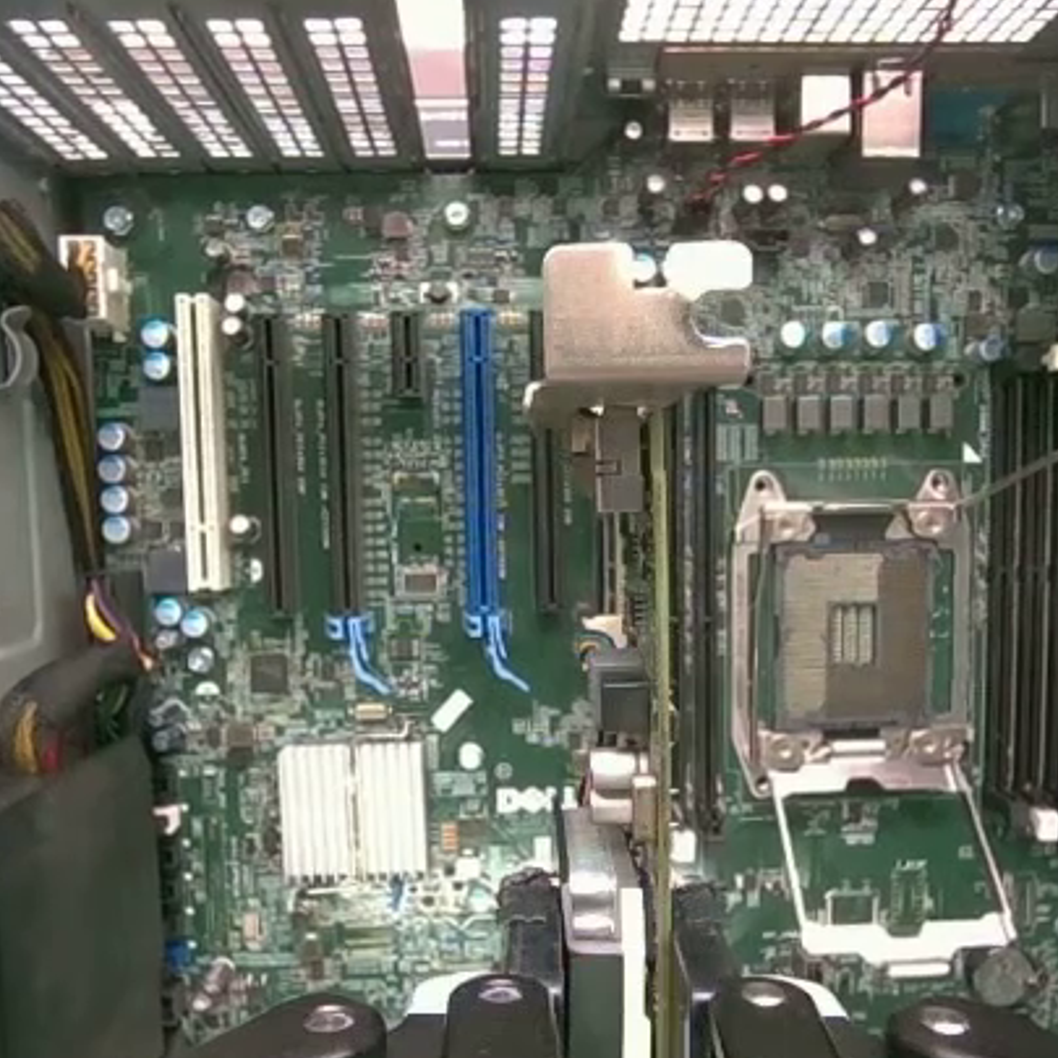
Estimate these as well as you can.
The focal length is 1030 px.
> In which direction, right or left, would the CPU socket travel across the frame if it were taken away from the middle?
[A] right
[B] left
A
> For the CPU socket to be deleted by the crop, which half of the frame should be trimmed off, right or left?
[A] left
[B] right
B
